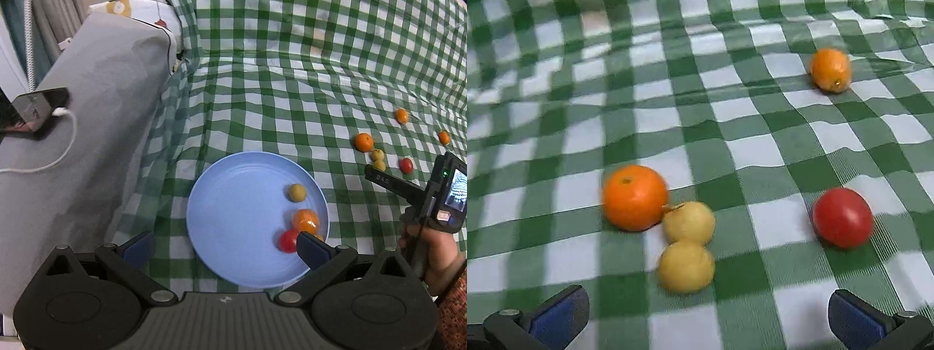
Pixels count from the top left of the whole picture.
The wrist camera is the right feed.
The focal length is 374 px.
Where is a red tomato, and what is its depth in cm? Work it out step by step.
Position in the image: (842, 217)
Endpoints: (829, 189), (854, 247)
Apparent size = sqrt((854 - 829)^2 + (247 - 189)^2) = 63 px
Physical size: about 3.3 cm
Depth = focal length * physical size / apparent size = 374 * 3.3 / 63 = 19.6 cm
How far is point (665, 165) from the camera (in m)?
0.243
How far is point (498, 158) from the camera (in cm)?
27.6
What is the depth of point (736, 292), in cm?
17.7
